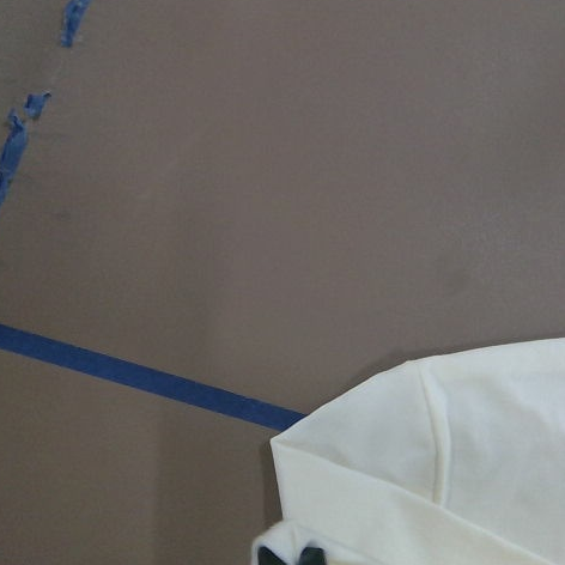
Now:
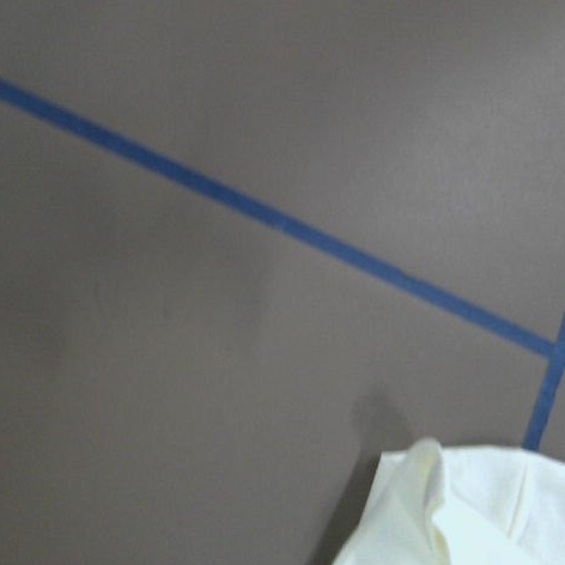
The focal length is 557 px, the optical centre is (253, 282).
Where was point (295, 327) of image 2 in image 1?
out of view
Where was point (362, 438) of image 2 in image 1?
out of view
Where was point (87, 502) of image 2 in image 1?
out of view
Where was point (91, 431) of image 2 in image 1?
out of view
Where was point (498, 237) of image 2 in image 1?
out of view
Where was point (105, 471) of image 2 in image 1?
out of view
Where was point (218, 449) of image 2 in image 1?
out of view
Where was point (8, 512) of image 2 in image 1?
out of view
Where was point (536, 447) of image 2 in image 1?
out of view
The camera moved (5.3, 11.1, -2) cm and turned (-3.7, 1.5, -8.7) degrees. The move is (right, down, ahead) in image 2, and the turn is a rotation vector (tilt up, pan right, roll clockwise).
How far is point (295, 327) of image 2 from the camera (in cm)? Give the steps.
In image 1: out of view, so can't triangulate
Estimated depth ~ 26.6 cm
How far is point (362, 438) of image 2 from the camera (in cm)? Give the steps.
In image 1: out of view, so can't triangulate
Estimated depth ~ 26.5 cm
